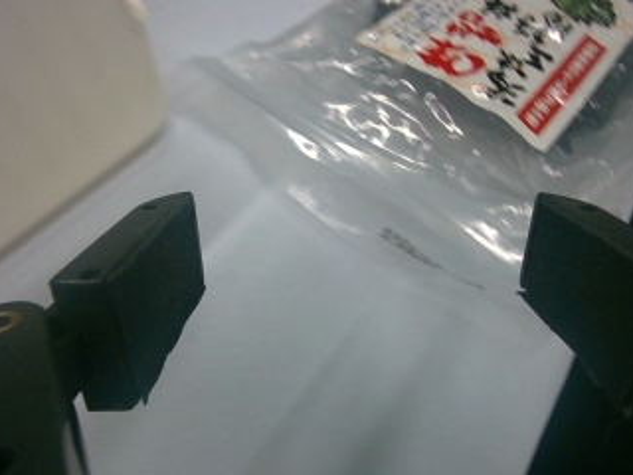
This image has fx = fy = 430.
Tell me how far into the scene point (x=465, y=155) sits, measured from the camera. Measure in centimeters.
19.0 cm
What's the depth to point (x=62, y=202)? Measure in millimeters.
169 mm
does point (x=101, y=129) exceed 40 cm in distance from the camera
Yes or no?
no
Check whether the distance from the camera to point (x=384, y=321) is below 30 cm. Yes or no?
yes
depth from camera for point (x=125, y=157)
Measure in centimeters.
18.4 cm
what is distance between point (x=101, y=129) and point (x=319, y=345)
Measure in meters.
0.114 m
